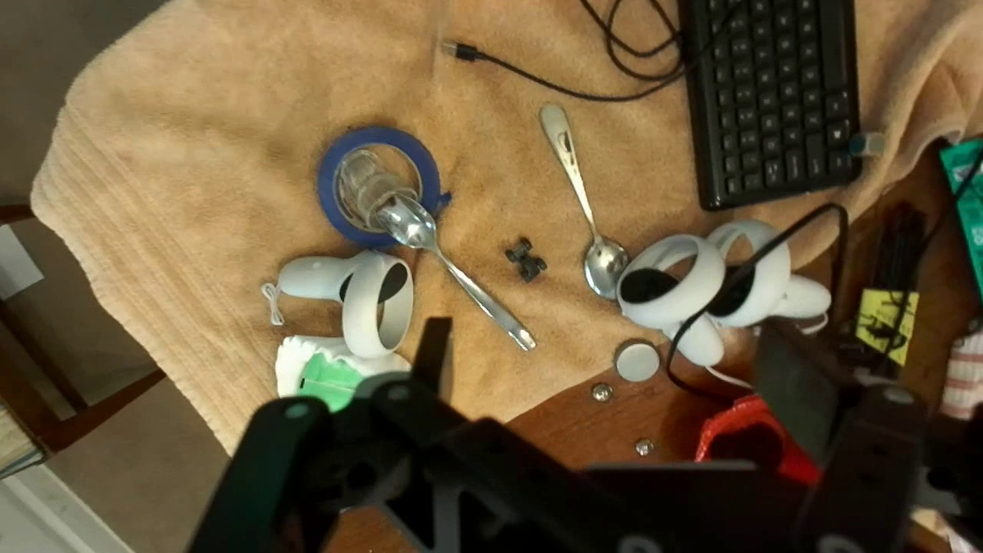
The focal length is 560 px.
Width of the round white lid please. 4.4 cm
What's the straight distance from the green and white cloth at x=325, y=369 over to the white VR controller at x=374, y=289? 12.7 cm
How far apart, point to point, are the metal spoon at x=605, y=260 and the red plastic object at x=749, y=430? 23.4 cm
